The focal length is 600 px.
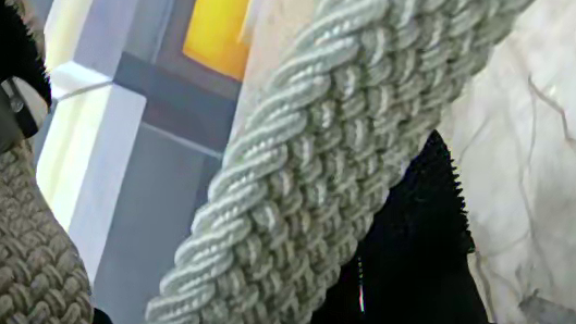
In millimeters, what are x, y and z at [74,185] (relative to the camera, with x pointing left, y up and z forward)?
(166, -19, 444)

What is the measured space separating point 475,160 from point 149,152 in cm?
30.3

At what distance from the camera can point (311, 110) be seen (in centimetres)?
7.8

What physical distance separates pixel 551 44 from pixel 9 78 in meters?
0.19

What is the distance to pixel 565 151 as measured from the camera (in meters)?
0.21

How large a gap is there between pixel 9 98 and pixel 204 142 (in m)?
0.40

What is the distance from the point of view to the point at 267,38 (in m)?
0.52

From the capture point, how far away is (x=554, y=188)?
0.698 ft

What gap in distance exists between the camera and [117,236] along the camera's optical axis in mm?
459

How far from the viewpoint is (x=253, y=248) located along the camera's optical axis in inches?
3.04

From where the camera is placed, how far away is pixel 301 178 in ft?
0.26

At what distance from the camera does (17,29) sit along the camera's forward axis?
120mm

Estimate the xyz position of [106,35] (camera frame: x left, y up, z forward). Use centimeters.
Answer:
(15.2, 10.6, 47.7)

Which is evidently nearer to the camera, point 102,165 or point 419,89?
point 419,89

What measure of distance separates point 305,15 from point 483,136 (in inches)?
9.51

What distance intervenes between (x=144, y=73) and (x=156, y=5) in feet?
0.21

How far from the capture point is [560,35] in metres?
0.23

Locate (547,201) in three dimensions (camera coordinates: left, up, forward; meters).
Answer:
(-0.081, -0.013, 0.214)

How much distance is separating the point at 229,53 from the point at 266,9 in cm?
5.1
